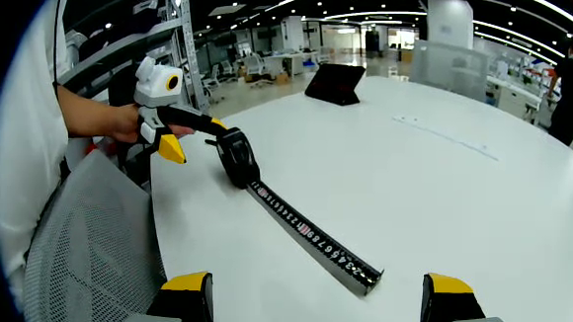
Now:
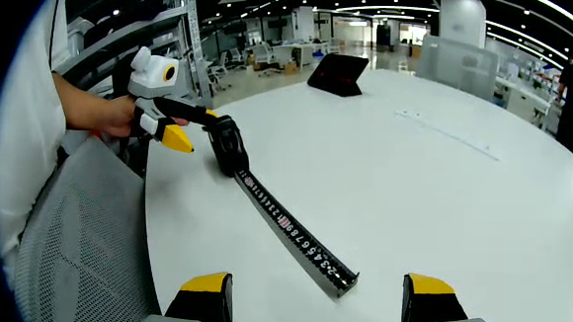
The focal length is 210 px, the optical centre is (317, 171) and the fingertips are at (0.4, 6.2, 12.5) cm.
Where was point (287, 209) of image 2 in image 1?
[307, 217]
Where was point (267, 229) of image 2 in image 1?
[286, 237]
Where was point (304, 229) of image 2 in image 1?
[326, 235]
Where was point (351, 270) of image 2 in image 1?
[375, 268]
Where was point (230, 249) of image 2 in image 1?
[246, 258]
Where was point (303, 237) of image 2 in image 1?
[325, 242]
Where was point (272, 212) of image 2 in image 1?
[290, 221]
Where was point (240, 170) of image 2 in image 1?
[252, 181]
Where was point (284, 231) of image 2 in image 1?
[305, 238]
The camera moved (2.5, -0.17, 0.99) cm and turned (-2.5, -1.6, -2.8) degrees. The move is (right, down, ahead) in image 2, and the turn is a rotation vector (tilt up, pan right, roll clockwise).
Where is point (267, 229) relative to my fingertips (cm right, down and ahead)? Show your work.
In image 1: (286, 237)
Lens distortion: too large to triangulate
Depth ≈ 23.1 cm
Right of the camera ≈ -5.9 cm
Down from the camera ≈ 6.7 cm
From the fingertips = (right, down, depth) - fingertips = (-5.9, 6.7, 23.1) - (0.4, 6.2, 12.5) = (-6.3, 0.5, 10.6) cm
Between the fingers? no
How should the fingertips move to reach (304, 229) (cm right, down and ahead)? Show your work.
In image 1: (326, 235)
Lens distortion: small
Without the rotation = (326, 235) rotated by (2.5, 1.6, 2.8) degrees = (329, 226)
Shift in x = 329 - 304 = 25 px
Pixels from centre = 329 - 317 = 12 px
Depth = (focal length × move right - pixels from centre × move ahead) / shift = (210 × 2.5 - 12 × 0.99) / 25 = (525 - 11.88) / 25 = 513.12 / 25 = 20.5 cm
Right of the camera = (x - centre x) × depth / focal length = (304 - 317) × 20.5 / 210 = -1.3 cm
Down from the camera = (y - centre y) × depth / focal length = (229 - 171) × 20.5 / 210 = 5.7 cm
From the fingertips = (right, down, depth) - fingertips = (-1.3, 5.7, 20.5) - (0.4, 6.2, 12.5) = (-1.7, -0.5, 8.0) cm
Between the fingers? no
